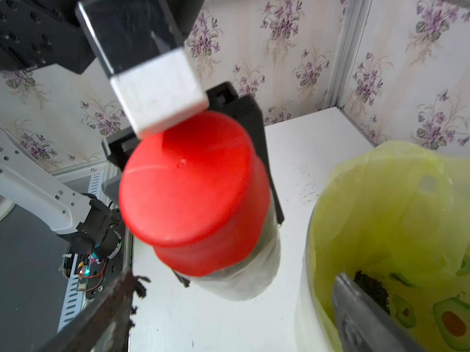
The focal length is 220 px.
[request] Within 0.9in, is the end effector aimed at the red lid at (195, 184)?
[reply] nope
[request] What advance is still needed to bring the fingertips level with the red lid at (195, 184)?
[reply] 0.2in
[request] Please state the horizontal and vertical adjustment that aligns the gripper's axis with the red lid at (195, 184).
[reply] 0.5in left / 1.8in up
